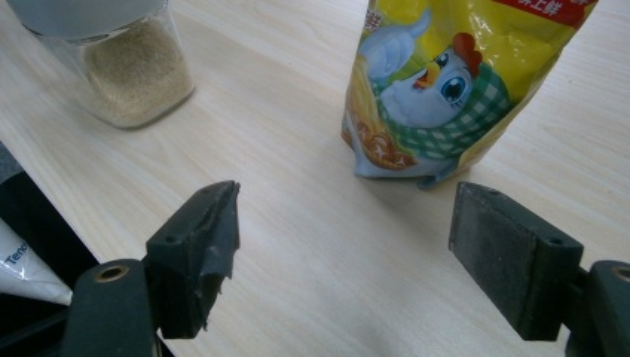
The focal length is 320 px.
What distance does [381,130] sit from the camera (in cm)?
16.5

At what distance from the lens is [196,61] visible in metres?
0.28

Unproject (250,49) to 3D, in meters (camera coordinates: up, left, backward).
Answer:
(0.115, 0.057, -0.289)

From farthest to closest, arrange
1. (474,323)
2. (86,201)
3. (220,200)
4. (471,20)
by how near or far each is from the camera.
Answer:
(86,201), (474,323), (471,20), (220,200)

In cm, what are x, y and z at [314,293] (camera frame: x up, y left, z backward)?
(-5.6, 0.0, -15.6)

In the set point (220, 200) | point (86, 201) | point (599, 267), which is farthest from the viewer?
point (86, 201)

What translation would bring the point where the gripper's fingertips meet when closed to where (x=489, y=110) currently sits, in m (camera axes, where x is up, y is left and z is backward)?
(0.032, -0.058, -0.010)

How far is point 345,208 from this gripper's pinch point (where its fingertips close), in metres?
0.07

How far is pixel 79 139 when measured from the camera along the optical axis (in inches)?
8.83

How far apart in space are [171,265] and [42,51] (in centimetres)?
34.6

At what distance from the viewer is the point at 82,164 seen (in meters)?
0.21

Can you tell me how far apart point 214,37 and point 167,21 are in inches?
4.07

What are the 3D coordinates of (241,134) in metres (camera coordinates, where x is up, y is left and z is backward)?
(0.030, 0.050, -0.223)

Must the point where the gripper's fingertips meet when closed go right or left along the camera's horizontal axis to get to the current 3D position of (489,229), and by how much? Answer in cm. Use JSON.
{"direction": "right", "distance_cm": 3.6}

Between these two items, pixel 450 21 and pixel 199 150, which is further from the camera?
pixel 199 150

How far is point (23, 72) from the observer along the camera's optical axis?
27.5 centimetres

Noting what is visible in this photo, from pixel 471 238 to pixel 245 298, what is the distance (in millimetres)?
109

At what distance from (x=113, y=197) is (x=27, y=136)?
9.8 centimetres

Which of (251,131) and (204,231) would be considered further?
(251,131)

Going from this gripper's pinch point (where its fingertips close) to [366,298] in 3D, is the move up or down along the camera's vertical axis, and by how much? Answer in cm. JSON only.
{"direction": "down", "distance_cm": 5.1}

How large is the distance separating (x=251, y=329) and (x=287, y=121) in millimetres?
138

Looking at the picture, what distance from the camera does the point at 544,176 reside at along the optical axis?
0.20 meters

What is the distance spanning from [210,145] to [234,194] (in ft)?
0.43

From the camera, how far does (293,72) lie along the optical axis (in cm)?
26.8

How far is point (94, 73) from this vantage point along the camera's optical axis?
0.628ft

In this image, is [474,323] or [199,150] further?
[199,150]

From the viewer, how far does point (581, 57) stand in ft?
0.90
